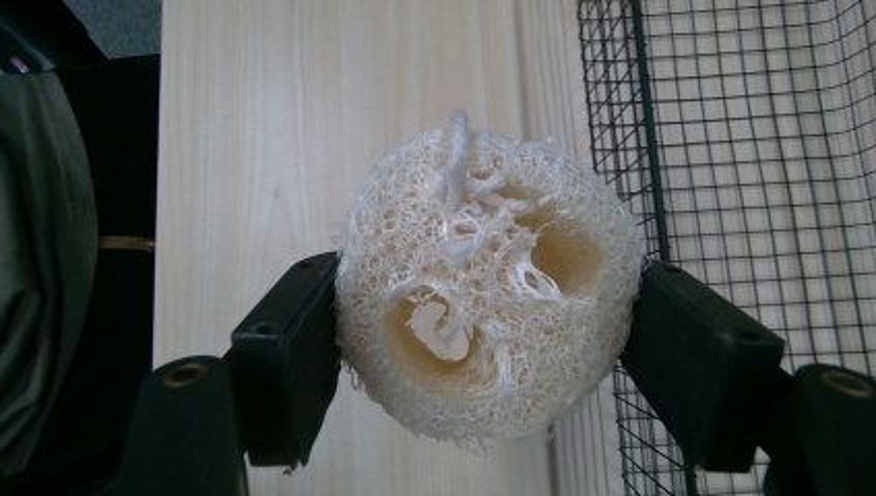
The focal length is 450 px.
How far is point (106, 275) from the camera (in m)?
0.341
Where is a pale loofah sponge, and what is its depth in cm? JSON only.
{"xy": [490, 261], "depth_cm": 7.0}
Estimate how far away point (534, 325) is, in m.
0.071
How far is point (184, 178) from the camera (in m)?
0.256
